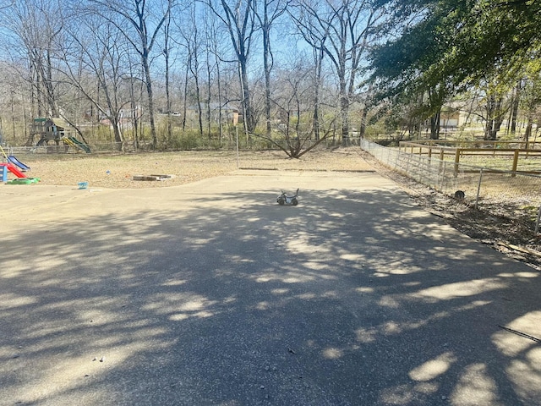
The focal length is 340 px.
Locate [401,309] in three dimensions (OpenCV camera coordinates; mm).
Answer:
(1296, 1053, 3414)

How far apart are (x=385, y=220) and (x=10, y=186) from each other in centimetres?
1216

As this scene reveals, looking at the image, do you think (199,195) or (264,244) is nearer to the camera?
(264,244)

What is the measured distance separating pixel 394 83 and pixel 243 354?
763cm

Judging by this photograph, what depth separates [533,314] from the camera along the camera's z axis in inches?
131

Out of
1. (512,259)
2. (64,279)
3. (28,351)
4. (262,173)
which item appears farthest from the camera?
(262,173)

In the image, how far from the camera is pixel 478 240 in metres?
5.79

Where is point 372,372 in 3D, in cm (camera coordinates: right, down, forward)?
(73, 121, 246)

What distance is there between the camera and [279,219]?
24.0ft

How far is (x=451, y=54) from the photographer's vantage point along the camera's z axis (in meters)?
7.18

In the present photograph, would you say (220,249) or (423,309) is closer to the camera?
(423,309)

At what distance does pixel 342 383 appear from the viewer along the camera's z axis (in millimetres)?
2348

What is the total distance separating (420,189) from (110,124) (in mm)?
38009

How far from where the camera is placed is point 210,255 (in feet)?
16.4

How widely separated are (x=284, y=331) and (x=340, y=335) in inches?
18.8

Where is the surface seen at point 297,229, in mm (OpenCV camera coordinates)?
(505, 505, 6523)

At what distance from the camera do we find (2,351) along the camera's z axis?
2668mm

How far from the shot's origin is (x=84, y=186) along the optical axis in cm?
1112

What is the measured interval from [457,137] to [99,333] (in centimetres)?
4504

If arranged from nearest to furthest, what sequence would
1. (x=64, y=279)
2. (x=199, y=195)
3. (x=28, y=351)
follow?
1. (x=28, y=351)
2. (x=64, y=279)
3. (x=199, y=195)

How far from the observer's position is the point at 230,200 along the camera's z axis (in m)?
9.31

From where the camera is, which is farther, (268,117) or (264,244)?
(268,117)

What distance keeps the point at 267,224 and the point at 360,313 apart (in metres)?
3.71
